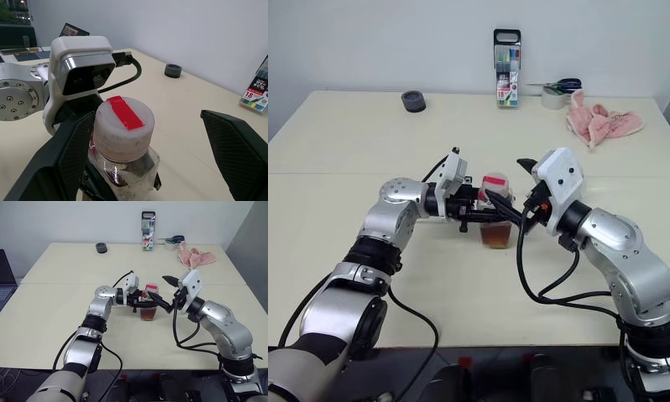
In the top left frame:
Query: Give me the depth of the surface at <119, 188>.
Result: Approximately 0.112m.
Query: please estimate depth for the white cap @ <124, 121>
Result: Approximately 0.108m.
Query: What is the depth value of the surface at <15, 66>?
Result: Approximately 0.201m.
